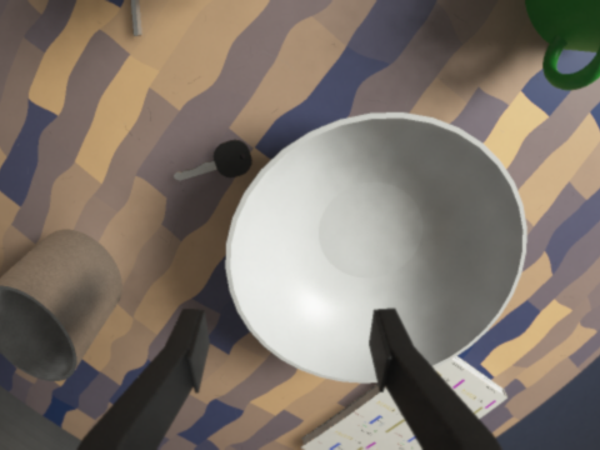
The bowl at pixel (375,243) is how far from the camera in millimeters? Answer in a sentence.
Answer:
It's about 296 mm away.
How far away does the book at pixel (386,424) sit from the point where this was shot in millimeters? Tell me briefly.
Answer:
Close to 371 mm.
From where this photo was taken, how far away is the mug at pixel (63,290) in millimeters? Tell me briefly.
Answer:
Estimated at 245 mm.
In this image, is the surface at (299,444) over 160 mm away from the camera?
Answer:
yes
Which sits further from the lens, the surface at (223,69) or the surface at (431,330)? Answer in a sentence.
Answer:
The more distant is the surface at (431,330).
